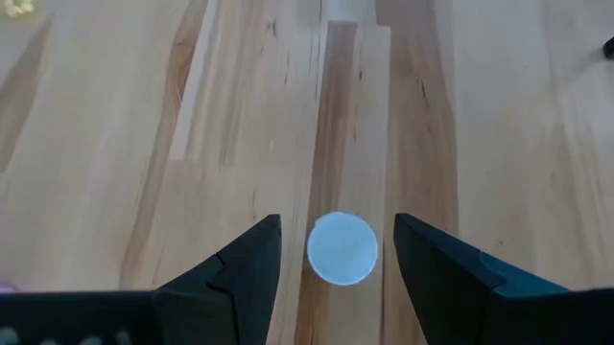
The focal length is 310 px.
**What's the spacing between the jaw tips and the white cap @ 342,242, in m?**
0.009 metres

